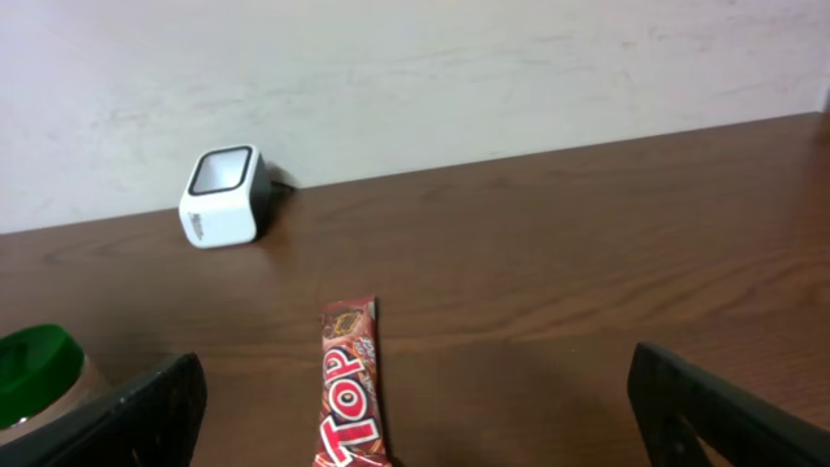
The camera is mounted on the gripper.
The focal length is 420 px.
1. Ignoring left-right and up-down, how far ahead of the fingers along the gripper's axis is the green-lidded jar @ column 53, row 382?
11.4 cm
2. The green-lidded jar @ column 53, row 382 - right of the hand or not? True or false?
false
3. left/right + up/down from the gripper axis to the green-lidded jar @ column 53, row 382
21.3 cm left, then 11.2 cm down
